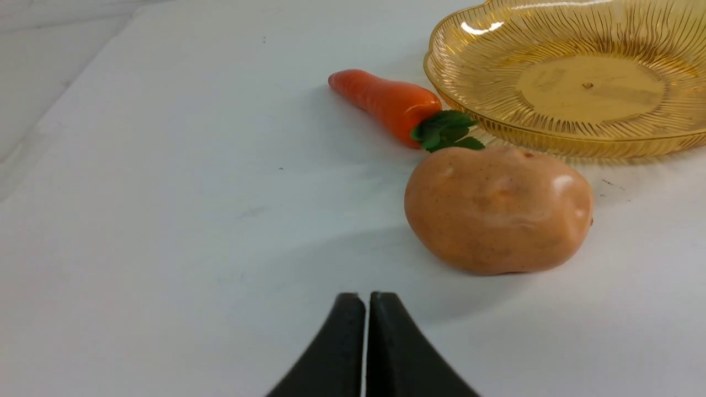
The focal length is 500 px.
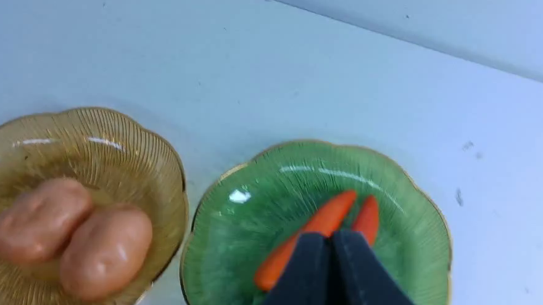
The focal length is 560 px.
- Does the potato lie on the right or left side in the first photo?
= right
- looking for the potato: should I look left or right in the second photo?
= left
